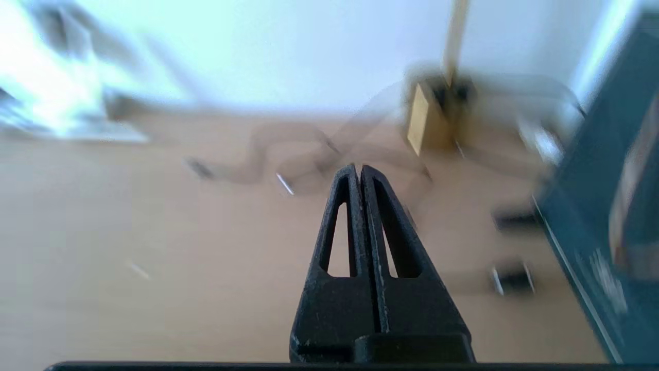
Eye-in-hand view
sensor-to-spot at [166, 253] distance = 39.8 cm
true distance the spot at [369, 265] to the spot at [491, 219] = 42.4 cm
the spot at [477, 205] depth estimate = 46.9 cm
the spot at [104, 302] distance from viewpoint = 35.0 cm
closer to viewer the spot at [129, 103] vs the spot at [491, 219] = The spot at [491, 219]
